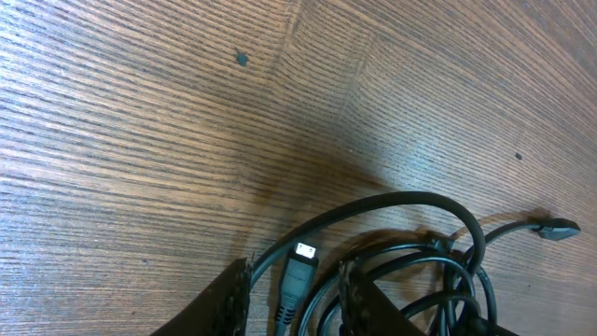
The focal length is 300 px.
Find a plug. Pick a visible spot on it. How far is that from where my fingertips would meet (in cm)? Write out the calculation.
Where the fingertips would meet: at (296, 276), depth ≈ 9.5 cm
Plug: at (301, 265), depth ≈ 14.1 cm
Forward = object depth - fingertip depth = 14.1 - 9.5 = 4.6 cm
Right of the fingertips ≈ 0.2 cm
Down from the fingertips ≈ 1.1 cm
Total distance = √(forward² + right² + down²) = √(4.6² + 0.2² + 1.1²) = 4.7 cm
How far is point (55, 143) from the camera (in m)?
0.098
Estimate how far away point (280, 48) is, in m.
0.118
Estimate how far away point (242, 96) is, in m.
0.118
